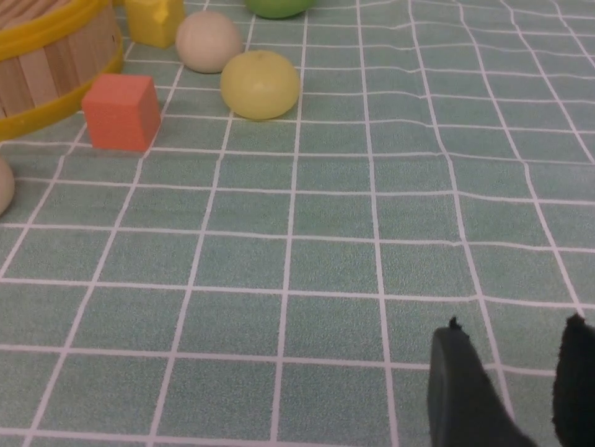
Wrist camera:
Give me the depth of the point at (300, 201). Reply in plain English. 33.1 cm from the camera.
How far is the point at (331, 304) from me, looking through this camera? Reply in plain English. 27.4 cm, roughly.
How far back from the point at (559, 259) is the point at (429, 104) along the optical axis? Reply in plain English. About 11.5 cm further away.
How far do you reckon the point at (264, 167) is from the point at (559, 259)? Reply in plain English. Estimated: 17.7 cm.
